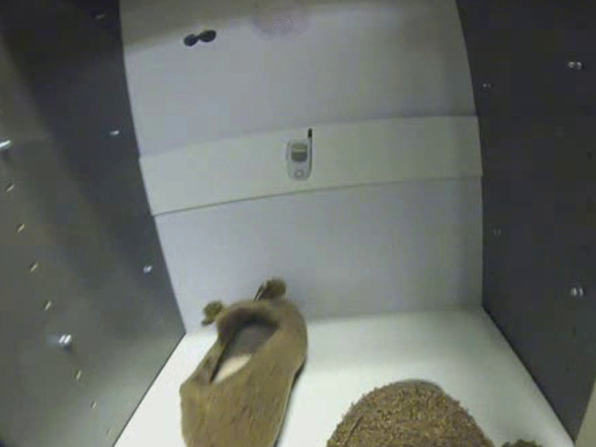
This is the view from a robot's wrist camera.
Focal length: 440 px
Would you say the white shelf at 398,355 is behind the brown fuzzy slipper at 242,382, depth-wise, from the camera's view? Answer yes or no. Yes.
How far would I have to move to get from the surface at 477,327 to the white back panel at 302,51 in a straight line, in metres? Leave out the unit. 0.367
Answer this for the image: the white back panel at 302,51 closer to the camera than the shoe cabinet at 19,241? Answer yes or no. No.
